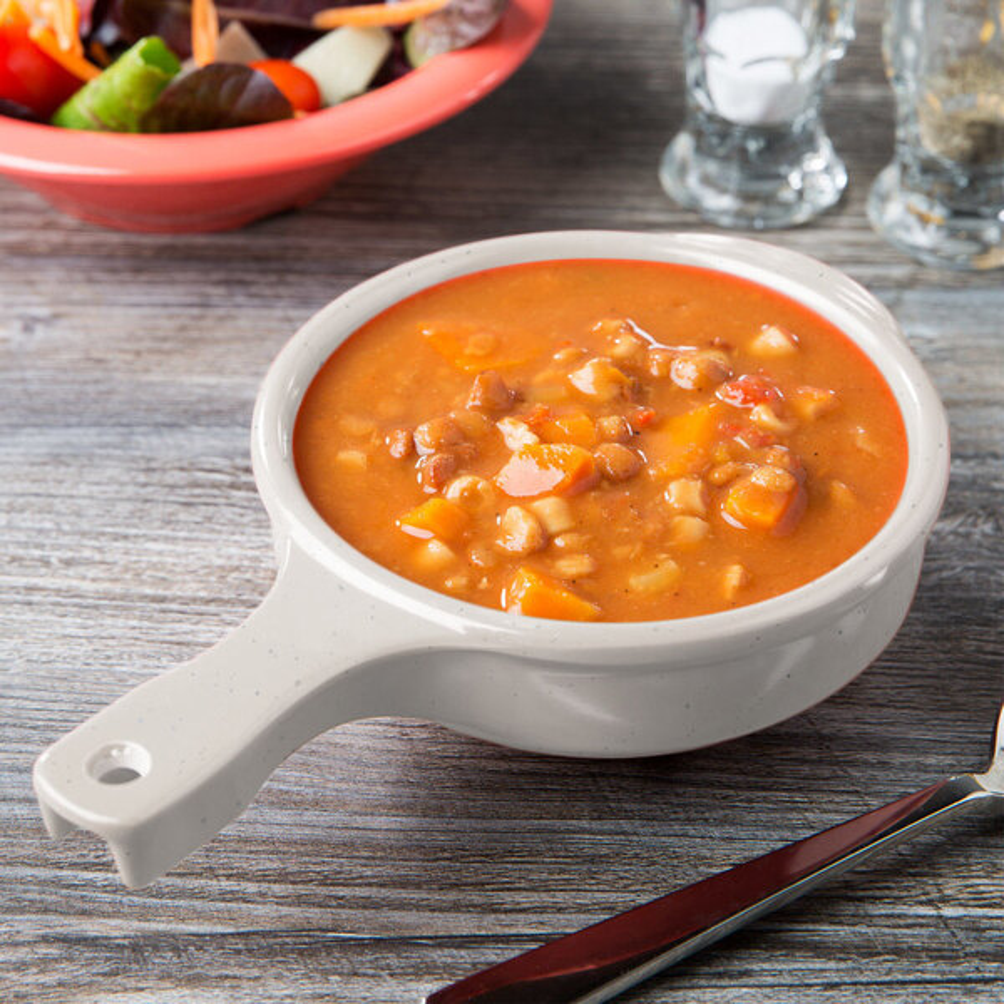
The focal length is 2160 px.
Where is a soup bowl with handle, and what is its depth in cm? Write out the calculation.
Location: (471, 646)
Opposite edges: (35, 780), (946, 439)
Span in pixels = √((946 − 35)² + (780 − 439)²) = 973 px
Physical span ≈ 18.8 cm
Depth = focal length × physical span / span in pixels = 2160 × 18.8 / 973 = 41.7 cm
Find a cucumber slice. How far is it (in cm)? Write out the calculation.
Location: (345, 61)
Opposite edges: (313, 77), (390, 37)
Span in pixels = √((390 − 313)² + (77 − 37)²) = 87 px
Physical span ≈ 2.5 cm
Depth = focal length × physical span / span in pixels = 2160 × 2.5 / 87 = 62.1 cm
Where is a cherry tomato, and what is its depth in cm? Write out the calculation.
Location: (291, 82)
Opposite edges: (260, 59), (320, 106)
Span in pixels = √((320 − 260)² + (106 − 59)²) = 76 px
Physical span ≈ 2.1 cm
Depth = focal length × physical span / span in pixels = 2160 × 2.1 / 76 = 59.7 cm
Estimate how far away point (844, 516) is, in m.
0.445
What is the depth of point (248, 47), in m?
0.625
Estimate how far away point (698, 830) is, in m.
0.438
